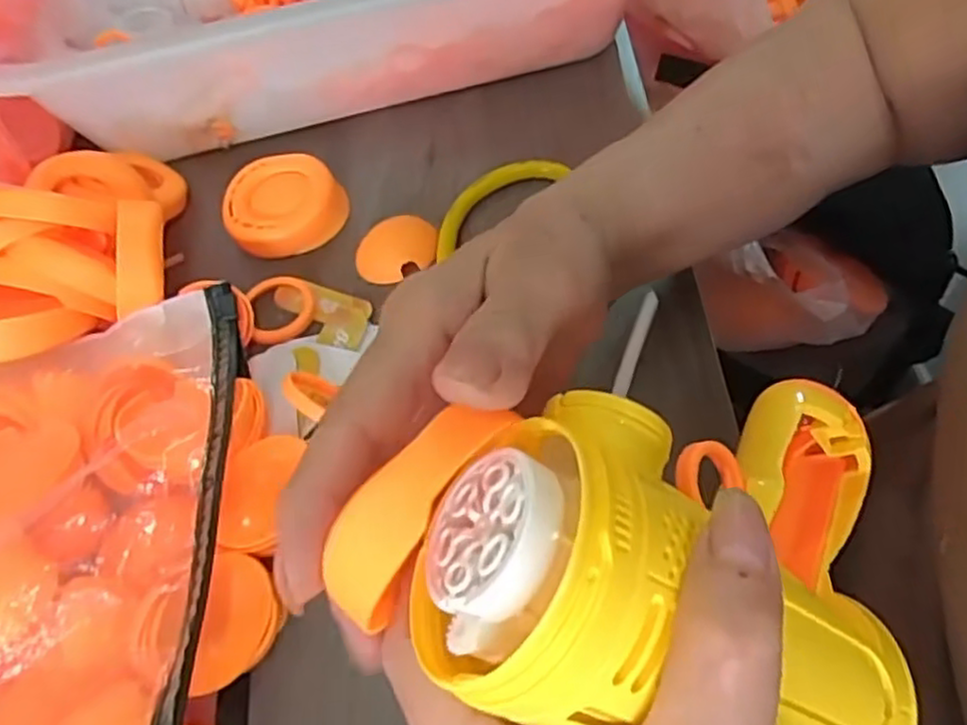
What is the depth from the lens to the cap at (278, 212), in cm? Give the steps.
Edge pixels: (221, 206), (349, 206)
Real size parallel to the image plane ≈ 6.6 cm
Size in pixels = 349 - 221 = 128 px
Focal length ≈ 710 px
Distance = focal length × real size / size in pixels = 710 × 6.6 / 128 = 36.6 cm
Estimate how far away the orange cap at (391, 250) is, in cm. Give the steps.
Edge pixels: (356, 250), (435, 250)
Real size parallel to the image plane ≈ 3.9 cm
Size in pixels = 435 - 356 = 79 px
Distance = focal length × real size / size in pixels = 710 × 3.9 / 79 = 35.1 cm
